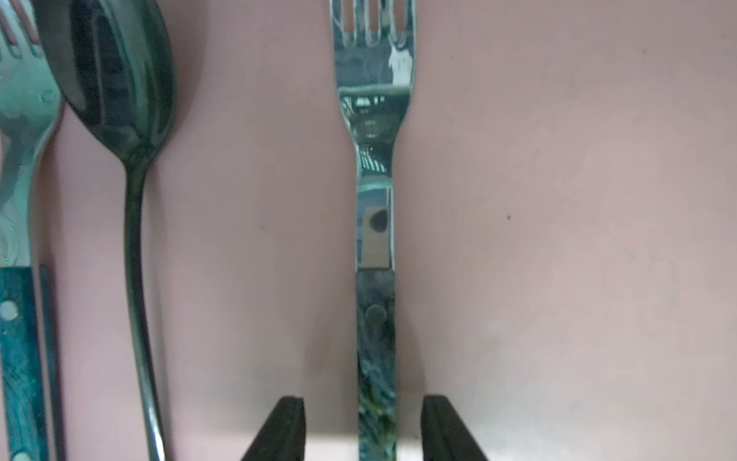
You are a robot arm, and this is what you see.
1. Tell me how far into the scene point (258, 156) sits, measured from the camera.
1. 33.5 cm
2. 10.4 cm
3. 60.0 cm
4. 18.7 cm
2
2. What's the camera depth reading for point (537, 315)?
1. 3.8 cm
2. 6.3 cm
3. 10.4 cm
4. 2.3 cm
3
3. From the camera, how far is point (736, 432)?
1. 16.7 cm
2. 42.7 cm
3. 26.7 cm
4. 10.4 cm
4
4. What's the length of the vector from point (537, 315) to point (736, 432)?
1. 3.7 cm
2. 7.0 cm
2
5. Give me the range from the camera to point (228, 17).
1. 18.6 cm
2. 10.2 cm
2
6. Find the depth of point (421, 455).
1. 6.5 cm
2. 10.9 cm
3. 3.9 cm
2
